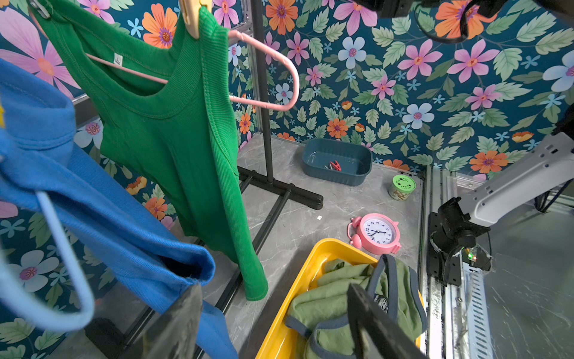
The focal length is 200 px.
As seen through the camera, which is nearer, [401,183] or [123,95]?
[123,95]

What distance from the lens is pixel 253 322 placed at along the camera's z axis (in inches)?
18.75

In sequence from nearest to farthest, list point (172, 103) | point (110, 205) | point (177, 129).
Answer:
point (110, 205)
point (172, 103)
point (177, 129)

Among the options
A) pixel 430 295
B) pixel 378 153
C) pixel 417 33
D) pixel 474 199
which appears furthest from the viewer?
pixel 378 153

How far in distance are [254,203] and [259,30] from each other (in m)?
0.479

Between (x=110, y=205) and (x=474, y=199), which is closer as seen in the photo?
(x=110, y=205)

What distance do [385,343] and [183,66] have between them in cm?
22.1

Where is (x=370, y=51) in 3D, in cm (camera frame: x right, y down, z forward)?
(30.3, -39.3, 65.1)

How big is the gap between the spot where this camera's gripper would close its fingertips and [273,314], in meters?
0.465

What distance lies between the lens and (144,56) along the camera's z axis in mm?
225

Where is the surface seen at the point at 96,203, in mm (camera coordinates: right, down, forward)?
(-120, 14, 133)

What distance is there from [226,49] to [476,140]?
0.866 m

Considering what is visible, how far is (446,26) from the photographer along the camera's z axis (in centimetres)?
54.0

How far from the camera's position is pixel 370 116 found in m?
0.775

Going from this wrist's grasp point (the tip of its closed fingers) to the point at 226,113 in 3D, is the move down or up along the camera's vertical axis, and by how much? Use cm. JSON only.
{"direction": "up", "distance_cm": 11.0}

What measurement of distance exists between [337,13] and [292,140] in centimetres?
51.1

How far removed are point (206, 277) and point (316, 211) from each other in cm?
50.3

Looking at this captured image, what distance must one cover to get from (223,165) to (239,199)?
0.198ft

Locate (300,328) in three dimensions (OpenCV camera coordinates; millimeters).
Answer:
(46, 276, 400)

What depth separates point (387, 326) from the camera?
6.9 centimetres

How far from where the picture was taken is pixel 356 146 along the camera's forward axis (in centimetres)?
80.5

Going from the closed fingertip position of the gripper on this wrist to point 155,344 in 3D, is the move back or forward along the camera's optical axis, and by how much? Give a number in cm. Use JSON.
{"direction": "back", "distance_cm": 3.3}

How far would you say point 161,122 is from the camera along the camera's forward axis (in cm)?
24.9

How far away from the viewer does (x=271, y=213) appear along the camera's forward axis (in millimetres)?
686

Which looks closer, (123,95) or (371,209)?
(123,95)

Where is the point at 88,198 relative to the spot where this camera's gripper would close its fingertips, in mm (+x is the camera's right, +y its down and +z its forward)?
(-121, -40, 33)

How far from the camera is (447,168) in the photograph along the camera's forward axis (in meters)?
0.758
